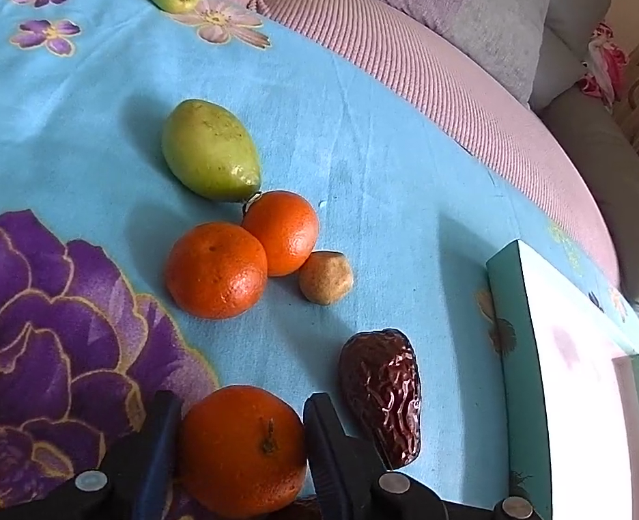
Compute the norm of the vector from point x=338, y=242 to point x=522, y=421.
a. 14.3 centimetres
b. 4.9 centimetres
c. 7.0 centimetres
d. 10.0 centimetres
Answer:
a
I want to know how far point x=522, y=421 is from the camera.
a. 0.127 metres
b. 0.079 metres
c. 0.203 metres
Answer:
c
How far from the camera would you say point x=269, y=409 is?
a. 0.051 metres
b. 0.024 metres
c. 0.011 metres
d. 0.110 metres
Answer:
d
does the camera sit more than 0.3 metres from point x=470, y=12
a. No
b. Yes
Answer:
b
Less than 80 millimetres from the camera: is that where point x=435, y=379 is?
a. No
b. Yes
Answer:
a
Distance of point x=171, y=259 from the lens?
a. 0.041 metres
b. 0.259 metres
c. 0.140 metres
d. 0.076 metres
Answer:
c
